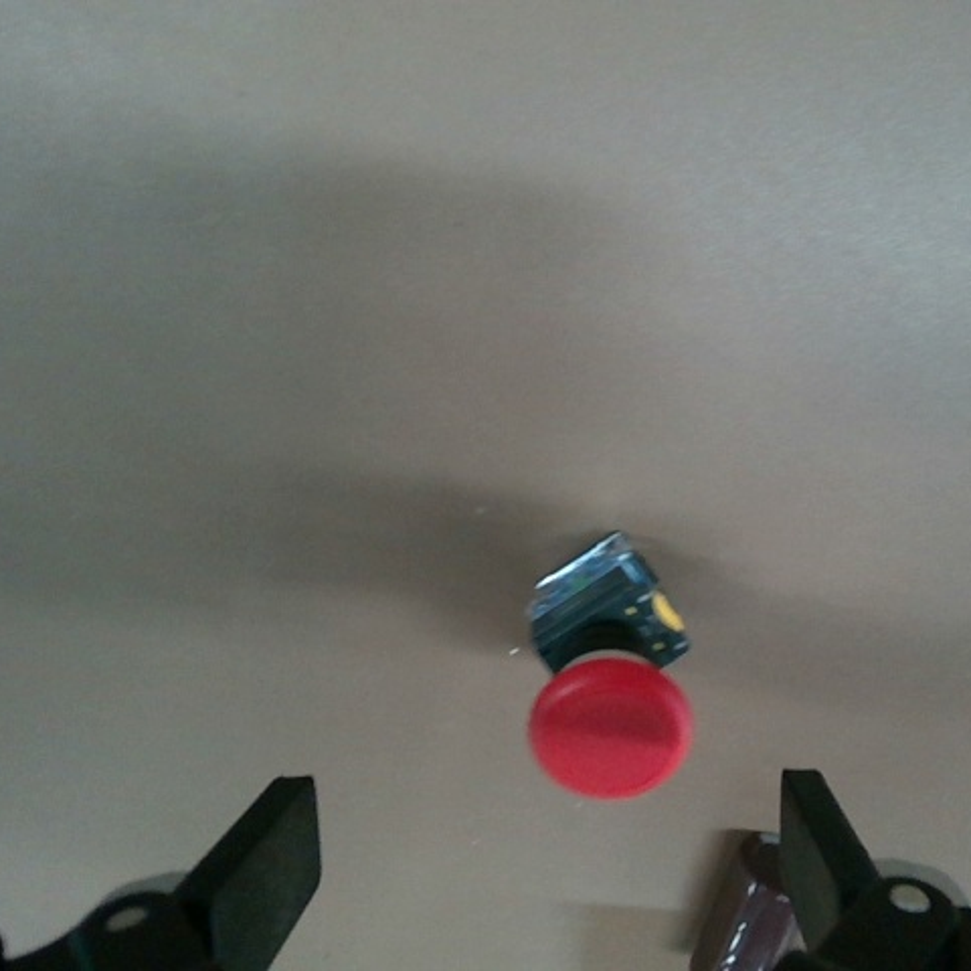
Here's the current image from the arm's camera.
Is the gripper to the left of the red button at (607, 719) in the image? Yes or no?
yes
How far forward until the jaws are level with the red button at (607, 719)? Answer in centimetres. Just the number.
1.7
